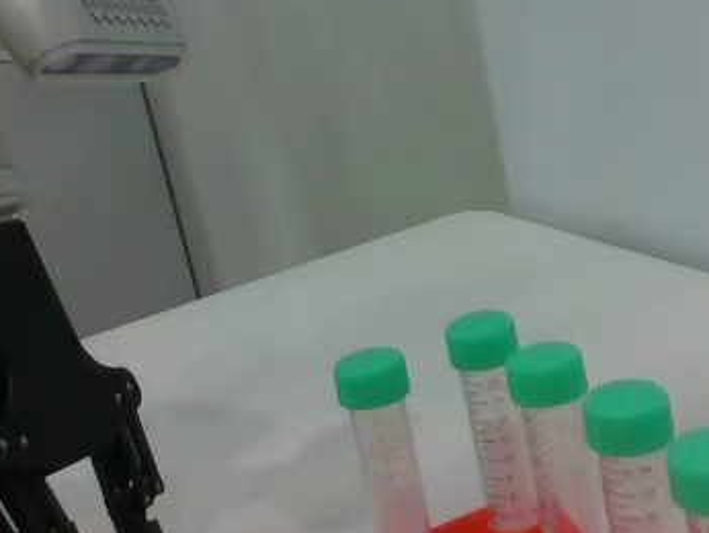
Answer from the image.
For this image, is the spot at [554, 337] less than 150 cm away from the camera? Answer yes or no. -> Yes.
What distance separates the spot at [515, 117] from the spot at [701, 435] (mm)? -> 614
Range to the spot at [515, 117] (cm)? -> 87.7
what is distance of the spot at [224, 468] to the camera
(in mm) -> 601
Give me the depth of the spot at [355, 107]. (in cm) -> 145.4
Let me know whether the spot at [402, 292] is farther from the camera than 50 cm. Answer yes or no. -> Yes.
